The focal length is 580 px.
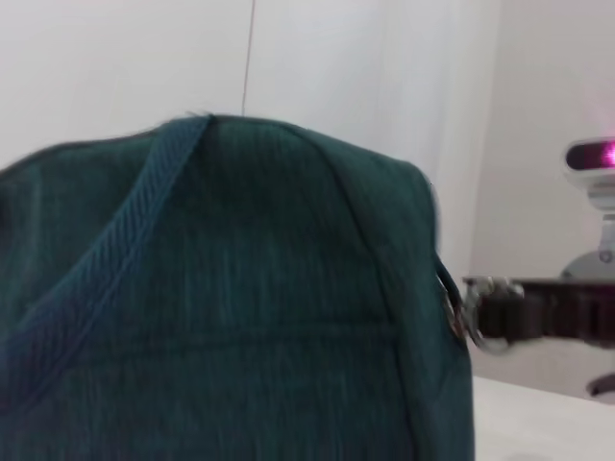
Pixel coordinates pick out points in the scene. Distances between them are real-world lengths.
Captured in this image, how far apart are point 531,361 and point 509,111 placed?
668mm

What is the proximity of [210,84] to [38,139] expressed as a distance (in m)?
0.215

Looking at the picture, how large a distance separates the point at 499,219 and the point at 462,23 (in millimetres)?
542

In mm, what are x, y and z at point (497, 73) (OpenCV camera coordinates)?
(527, -431, 1589)

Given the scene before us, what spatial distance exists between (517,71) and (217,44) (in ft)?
3.838

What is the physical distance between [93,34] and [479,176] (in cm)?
128.4

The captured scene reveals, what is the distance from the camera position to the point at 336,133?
2.896ft

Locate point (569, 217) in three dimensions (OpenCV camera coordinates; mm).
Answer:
(687, -40, 1516)

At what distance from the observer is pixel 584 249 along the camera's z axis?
1.500 m

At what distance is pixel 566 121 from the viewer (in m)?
1.516

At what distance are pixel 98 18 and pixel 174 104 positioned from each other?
0.363 feet

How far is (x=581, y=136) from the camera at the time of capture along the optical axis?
1498mm

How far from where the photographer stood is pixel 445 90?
127.5 centimetres

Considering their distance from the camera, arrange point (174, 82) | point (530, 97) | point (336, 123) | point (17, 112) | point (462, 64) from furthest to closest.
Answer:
point (530, 97), point (462, 64), point (336, 123), point (174, 82), point (17, 112)

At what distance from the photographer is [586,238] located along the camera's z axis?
58.98 inches

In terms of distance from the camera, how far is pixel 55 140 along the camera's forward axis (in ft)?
1.561

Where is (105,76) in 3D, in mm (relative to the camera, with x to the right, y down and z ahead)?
(-169, -136, 510)

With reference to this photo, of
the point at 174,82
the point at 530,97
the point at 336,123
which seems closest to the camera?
the point at 174,82

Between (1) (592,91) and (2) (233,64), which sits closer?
(2) (233,64)

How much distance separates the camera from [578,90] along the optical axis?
59.11 inches

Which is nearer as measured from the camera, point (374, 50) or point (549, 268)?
point (374, 50)

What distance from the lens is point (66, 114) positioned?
18.99 inches

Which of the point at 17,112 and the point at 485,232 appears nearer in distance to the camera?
the point at 17,112
